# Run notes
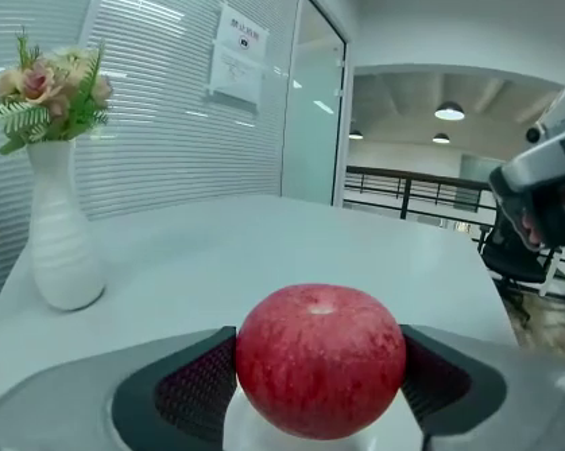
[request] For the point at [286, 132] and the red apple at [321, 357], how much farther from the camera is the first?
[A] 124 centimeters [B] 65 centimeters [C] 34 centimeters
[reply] A
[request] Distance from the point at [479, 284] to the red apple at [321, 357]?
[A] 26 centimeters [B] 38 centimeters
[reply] B
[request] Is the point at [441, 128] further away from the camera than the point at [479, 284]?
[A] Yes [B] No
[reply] A
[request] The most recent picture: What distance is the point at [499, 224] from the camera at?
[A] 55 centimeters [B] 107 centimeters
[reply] B
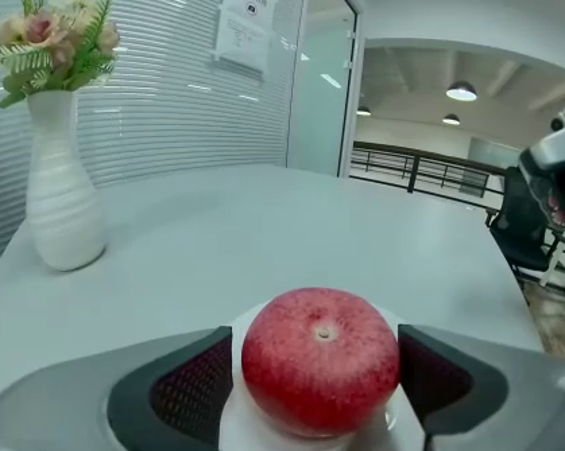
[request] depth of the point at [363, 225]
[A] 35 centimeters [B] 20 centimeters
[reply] A
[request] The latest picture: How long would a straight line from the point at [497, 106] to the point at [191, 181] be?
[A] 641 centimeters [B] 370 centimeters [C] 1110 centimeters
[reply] A
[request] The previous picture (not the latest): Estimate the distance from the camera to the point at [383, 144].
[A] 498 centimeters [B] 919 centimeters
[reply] A
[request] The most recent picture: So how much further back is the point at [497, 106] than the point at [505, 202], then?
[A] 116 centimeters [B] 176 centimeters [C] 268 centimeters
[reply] B
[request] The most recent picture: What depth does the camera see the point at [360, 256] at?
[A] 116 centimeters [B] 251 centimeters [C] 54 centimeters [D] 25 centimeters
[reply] D
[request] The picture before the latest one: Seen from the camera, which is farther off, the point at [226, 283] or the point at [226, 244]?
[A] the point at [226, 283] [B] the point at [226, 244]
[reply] B
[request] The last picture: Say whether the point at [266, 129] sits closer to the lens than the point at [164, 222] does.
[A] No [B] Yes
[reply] A
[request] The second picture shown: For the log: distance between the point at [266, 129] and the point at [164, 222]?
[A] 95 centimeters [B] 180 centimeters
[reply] A
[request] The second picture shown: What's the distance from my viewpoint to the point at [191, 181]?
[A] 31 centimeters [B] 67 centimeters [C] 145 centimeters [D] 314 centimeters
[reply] B
